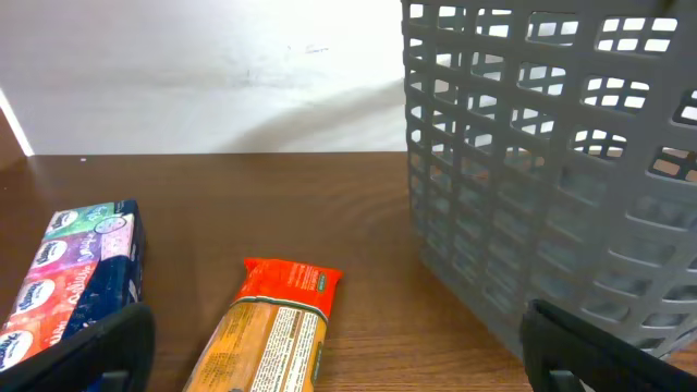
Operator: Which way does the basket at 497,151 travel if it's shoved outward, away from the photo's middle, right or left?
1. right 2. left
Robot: 1
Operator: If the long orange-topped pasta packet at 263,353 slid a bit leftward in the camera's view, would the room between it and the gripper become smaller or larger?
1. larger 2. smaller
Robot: 1
